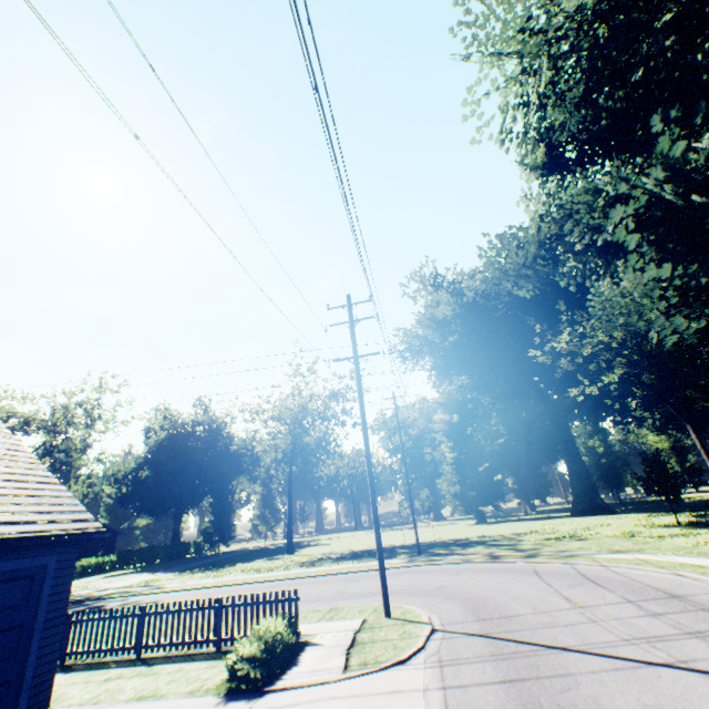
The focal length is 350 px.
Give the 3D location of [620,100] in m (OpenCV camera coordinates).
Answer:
(11.45, -10.93, 15.23)

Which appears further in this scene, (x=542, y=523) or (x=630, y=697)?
(x=542, y=523)

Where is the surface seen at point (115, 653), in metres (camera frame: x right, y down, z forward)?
(-7.16, 8.95, 10.62)

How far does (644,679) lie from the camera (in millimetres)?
5984

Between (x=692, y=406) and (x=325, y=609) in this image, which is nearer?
(x=325, y=609)

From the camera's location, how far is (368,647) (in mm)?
8680

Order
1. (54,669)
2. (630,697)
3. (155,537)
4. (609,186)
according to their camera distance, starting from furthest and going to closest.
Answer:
(155,537) → (609,186) → (54,669) → (630,697)

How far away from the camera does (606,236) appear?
16.1 meters

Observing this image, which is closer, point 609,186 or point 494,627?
point 494,627

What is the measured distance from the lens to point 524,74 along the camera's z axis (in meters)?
15.8

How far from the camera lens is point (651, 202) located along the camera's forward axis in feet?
46.1

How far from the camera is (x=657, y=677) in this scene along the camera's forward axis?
6.00 m

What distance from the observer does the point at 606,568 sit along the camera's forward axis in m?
14.3

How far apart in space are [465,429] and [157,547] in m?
51.1

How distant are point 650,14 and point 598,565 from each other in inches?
869

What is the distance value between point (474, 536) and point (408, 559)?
14.0 metres

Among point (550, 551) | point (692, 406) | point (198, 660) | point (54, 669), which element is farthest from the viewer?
point (692, 406)

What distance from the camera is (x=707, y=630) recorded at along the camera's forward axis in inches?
298

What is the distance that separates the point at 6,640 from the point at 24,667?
820 mm

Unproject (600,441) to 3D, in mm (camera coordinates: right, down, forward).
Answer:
(54582, 19257, 78500)

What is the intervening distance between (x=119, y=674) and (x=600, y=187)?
946 inches

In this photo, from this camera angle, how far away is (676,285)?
610 inches

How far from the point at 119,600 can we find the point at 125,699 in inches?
708
